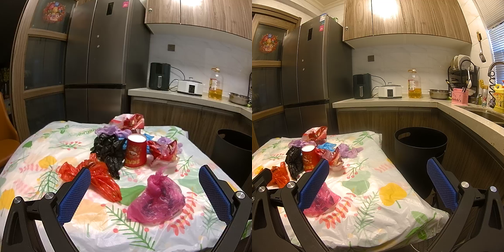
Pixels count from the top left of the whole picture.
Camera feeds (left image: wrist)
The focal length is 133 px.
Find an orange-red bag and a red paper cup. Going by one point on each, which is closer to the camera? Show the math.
Orange-red bag: pixel (101, 179), depth ≈ 26.5 cm
Red paper cup: pixel (136, 150), depth ≈ 34.9 cm
Depths: 26.5 < 34.9
Answer: orange-red bag
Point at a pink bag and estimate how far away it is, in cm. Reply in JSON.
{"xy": [158, 201], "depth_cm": 23.7}
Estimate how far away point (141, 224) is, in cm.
21.4
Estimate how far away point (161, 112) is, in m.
1.12
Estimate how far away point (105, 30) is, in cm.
85.6
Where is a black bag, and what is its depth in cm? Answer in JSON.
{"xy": [109, 151], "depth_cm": 34.0}
